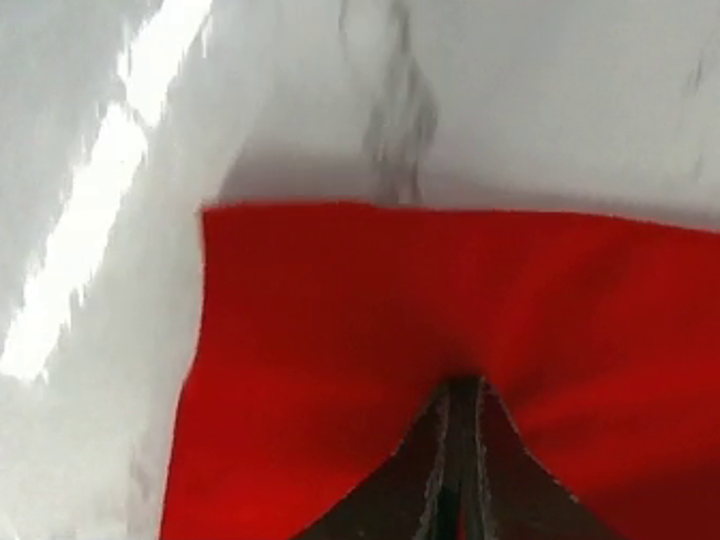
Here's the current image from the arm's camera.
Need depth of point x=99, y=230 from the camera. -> approx. 5.5 in
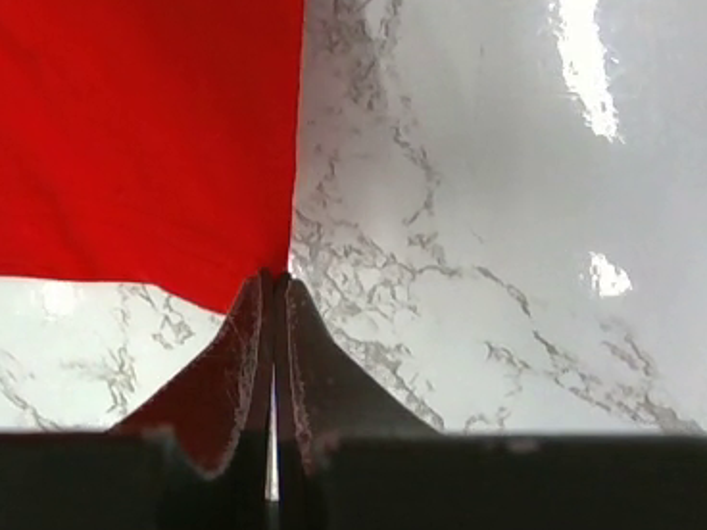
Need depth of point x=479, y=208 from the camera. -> approx. 6.9 in
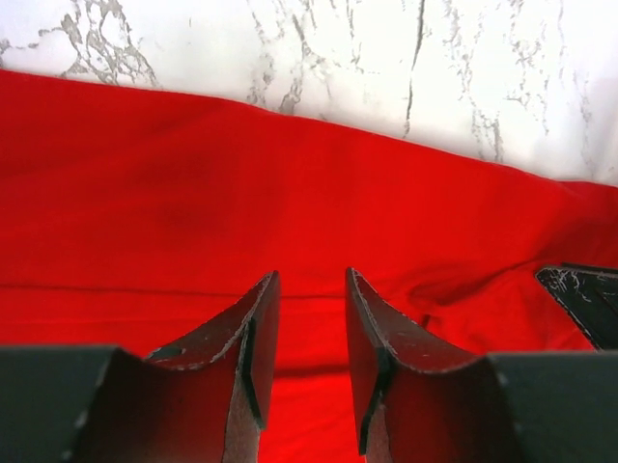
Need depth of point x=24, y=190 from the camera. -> approx. 5.5 in
